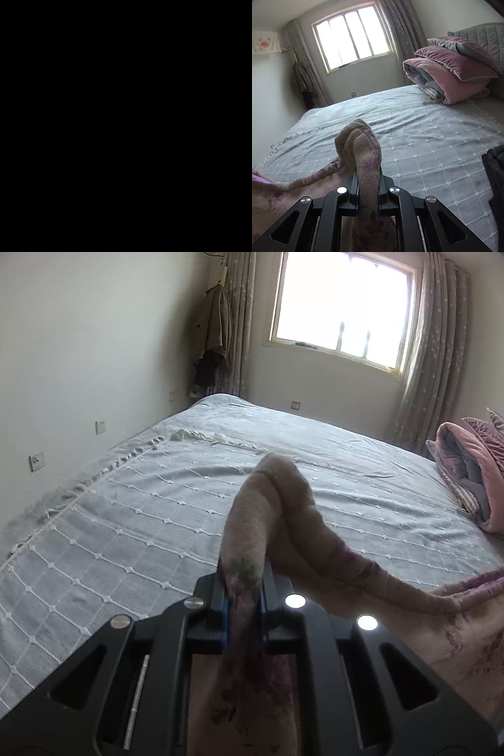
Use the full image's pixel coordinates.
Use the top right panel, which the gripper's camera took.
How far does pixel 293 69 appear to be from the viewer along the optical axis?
5.788 feet

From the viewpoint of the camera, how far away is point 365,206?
0.243 feet

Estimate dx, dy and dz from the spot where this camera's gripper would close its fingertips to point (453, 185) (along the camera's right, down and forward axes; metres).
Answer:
(0.233, 0.119, 0.141)

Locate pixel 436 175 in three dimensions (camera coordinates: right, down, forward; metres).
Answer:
(0.187, 0.149, 0.320)

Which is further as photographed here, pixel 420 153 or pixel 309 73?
pixel 309 73

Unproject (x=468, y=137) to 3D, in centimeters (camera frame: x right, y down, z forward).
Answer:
(38.7, 3.8, 40.3)

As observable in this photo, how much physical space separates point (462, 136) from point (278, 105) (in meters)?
2.330

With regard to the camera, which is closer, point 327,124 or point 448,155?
point 448,155

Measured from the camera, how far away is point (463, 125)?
0.477 meters

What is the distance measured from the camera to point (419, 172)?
35.3 centimetres

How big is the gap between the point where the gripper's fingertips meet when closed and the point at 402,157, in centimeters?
32.9

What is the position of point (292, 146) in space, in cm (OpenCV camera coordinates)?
(-63.9, 14.5, 72.4)

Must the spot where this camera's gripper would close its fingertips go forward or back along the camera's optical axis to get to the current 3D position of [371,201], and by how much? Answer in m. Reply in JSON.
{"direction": "back", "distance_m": 0.050}

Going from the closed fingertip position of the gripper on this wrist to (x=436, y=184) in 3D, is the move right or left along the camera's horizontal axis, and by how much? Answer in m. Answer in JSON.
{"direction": "right", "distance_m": 0.187}

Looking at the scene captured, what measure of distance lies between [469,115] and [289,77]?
9.097 feet

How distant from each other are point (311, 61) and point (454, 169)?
2.692 meters

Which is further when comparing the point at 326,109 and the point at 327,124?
the point at 326,109

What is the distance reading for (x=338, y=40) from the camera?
6.535 ft

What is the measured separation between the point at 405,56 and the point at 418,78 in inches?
53.16

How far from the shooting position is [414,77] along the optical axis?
1029 millimetres

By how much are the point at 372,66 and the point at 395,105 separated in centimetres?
169.6

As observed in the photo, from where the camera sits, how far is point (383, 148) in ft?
1.641

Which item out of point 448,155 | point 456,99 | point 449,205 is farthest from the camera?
point 456,99

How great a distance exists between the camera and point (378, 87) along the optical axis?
239.8 cm

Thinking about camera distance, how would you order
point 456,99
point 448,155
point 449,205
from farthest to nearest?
point 456,99, point 448,155, point 449,205

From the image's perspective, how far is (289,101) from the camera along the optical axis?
1.781 metres

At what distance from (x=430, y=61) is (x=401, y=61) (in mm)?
1443
